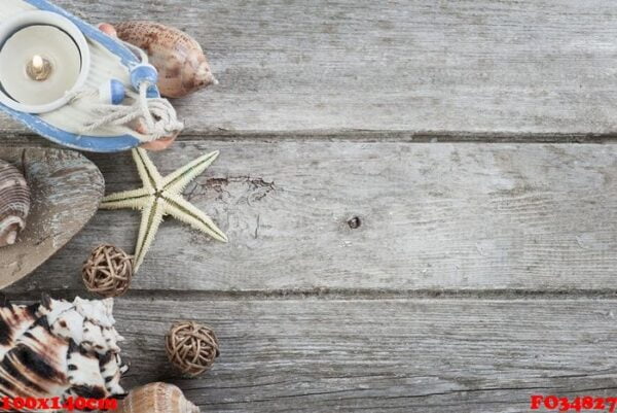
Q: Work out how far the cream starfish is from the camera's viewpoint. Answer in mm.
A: 545 mm.
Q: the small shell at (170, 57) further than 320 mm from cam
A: Yes.
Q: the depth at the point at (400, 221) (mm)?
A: 568 mm.
